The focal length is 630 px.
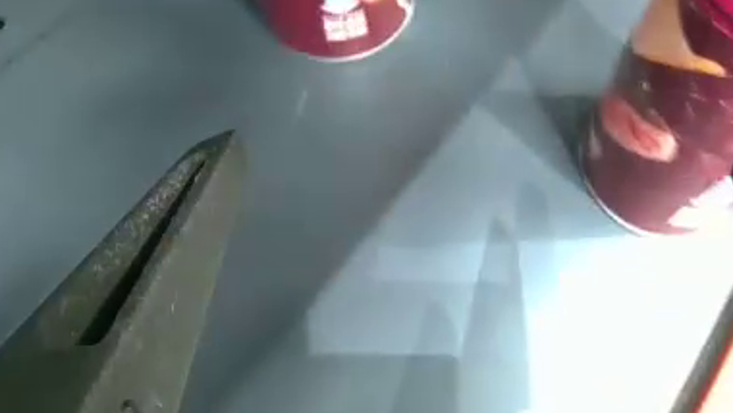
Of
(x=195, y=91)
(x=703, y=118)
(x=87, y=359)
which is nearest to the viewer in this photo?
(x=87, y=359)

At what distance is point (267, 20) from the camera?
241mm

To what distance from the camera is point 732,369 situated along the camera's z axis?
0.667ft

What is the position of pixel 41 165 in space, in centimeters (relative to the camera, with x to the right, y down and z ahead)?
(-10.5, -1.4, 21.8)

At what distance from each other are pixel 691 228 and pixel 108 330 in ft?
0.65

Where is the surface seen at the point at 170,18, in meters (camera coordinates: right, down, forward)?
(-0.073, -0.070, 0.243)

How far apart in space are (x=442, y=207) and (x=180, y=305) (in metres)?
0.13

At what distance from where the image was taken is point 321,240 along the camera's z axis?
0.21 metres

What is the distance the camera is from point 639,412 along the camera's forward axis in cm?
19.3

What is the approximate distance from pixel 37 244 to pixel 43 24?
0.09 meters

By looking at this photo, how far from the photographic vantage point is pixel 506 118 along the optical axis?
0.764 ft

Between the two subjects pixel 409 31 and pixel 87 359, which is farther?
pixel 409 31

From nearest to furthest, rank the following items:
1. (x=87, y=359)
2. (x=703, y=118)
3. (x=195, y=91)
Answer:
(x=87, y=359) < (x=703, y=118) < (x=195, y=91)

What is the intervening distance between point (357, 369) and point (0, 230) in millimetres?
119

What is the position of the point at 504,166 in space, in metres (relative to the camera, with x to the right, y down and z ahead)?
(0.050, -0.014, 0.225)

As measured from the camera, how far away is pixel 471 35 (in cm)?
24.9

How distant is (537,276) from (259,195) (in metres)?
0.10

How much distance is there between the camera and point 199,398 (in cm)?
19.0

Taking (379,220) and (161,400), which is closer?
(161,400)

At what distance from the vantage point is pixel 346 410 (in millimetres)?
190

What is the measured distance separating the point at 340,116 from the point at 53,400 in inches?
6.58

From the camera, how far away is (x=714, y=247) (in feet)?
0.70

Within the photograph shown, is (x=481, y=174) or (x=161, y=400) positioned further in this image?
(x=481, y=174)
